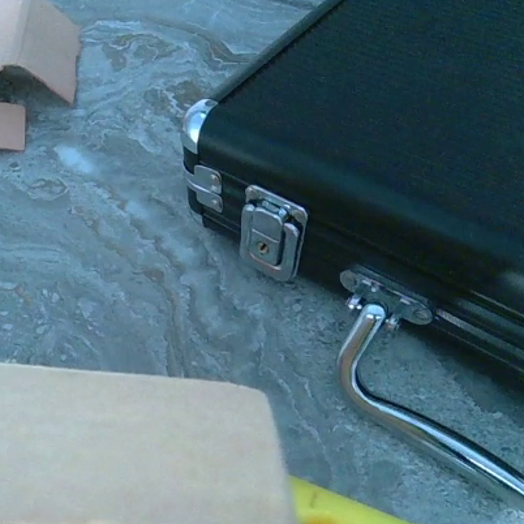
[INFO] the black case seen at column 419, row 140 vertical alignment error from the gripper's centerline, hand camera: 4.5 cm up
[INFO] left or right from the fingertips to the black case seen at column 419, row 140: right
[INFO] tool tip to the black case seen at column 419, row 140 along axis: 11.9 cm
[INFO] the metal handle seen at column 442, row 442 side relative to gripper (left/right): right
[INFO] TCP to the metal handle seen at column 442, row 442 along tool axis: 6.6 cm
